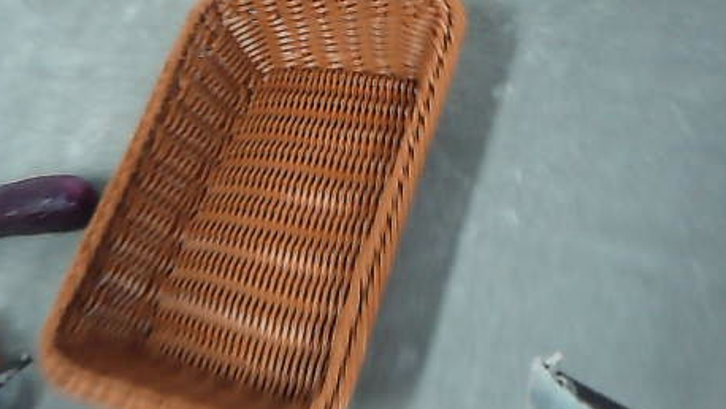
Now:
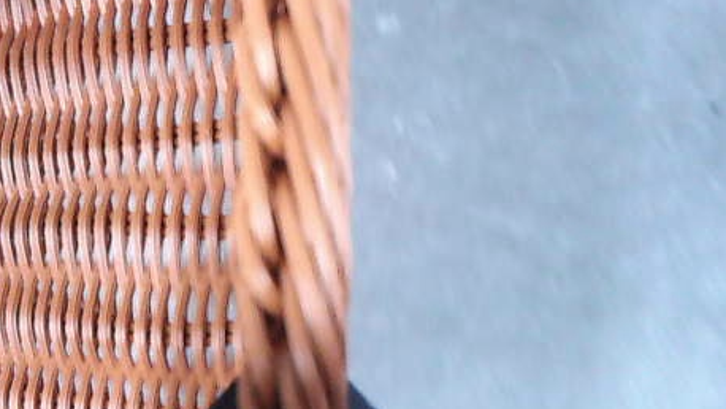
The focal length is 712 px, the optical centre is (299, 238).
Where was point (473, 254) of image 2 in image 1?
[600, 286]
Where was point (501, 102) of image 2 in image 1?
[619, 145]
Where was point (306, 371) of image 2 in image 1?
moved
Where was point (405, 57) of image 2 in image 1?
[521, 117]
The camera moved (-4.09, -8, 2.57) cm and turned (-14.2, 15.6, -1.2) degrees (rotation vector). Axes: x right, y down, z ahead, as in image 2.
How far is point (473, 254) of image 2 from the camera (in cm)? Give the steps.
Same point in image 1: (600, 286)
Lens distortion: small
With the camera's turn undone = (600, 286) rotated by (14.2, -15.6, 1.2) degrees = (393, 114)
Disparity in y = 114 − 254 = -140 px
Pixels from centre = 114 − 238 = -124 px
Depth = (focal length × move down − pixels from centre × move ahead) ÷ disparity = (712 × (-8) − (-124) × 2.57) ÷ (-140) = (-5696 − (-318.68)) ÷ (-140) = -5377.32 ÷ (-140) = 38.4 cm
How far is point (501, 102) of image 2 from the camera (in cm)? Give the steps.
Same point in image 1: (619, 145)
Lens distortion: small
With the camera's turn undone = (619, 145) rotated by (14.2, -15.6, 1.2) degrees = (422, -25)
Disparity in y = -25 − 102 = -127 px
Pixels from centre = -25 − 238 = -263 px
Depth = (focal length × move down − pixels from centre × move ahead) ÷ disparity = (712 × (-8) − (-263) × 2.57) ÷ (-127) = (-5696 − (-675.91)) ÷ (-127) = -5020.09 ÷ (-127) = 39.5 cm
